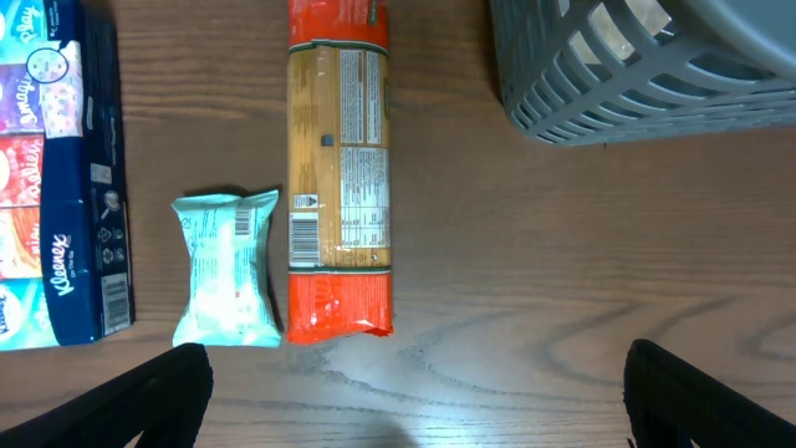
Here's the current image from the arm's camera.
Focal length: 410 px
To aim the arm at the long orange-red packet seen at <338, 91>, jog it 4.9 cm to the left and 2.6 cm up.
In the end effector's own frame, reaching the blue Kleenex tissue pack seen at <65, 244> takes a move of 24.6 cm to the left, 7.0 cm down and 18.6 cm forward.
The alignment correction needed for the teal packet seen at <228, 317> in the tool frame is 13.6 cm to the left and 13.5 cm down.
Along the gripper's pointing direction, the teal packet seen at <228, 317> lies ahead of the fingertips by 18.3 cm.
